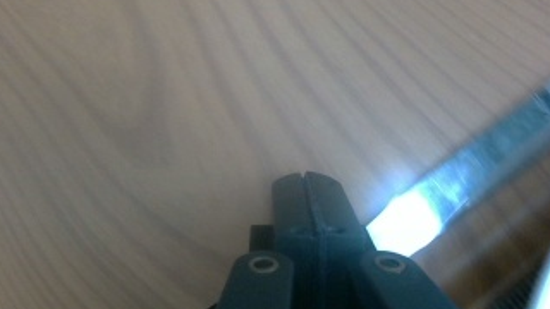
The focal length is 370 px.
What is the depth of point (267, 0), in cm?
11.6
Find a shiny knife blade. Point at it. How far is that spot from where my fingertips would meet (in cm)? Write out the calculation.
Where the fingertips would meet: pixel (298, 212), depth ≈ 11.2 cm
Shiny knife blade: pixel (420, 212), depth ≈ 10.6 cm
Forward = object depth − fingertip depth = 10.6 − 11.2 = -0.6 cm
Right of the fingertips ≈ 3.4 cm
Down from the fingertips ≈ 0.0 cm
Total distance = √(forward² + right² + down²) = √((-0.6)² + 3.4² + 0.0²) = 3.5 cm
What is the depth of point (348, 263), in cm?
7.5
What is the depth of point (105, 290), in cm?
11.1
